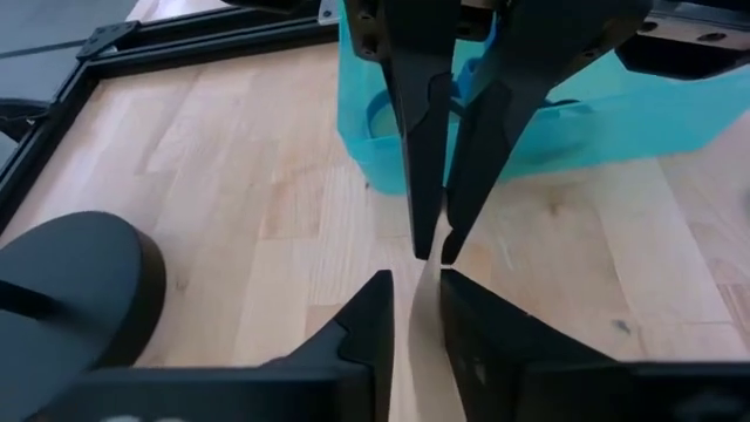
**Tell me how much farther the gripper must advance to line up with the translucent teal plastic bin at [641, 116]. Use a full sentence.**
For the fingertips to be even with the translucent teal plastic bin at [641, 116], the arm must advance 0.126 metres.

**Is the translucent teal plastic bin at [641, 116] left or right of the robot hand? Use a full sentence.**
To grasp the translucent teal plastic bin at [641, 116], the jaws have to slide right.

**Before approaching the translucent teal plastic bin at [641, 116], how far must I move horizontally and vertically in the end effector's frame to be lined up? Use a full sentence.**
It's 0.140 metres right and 0.035 metres up in the gripper's frame.

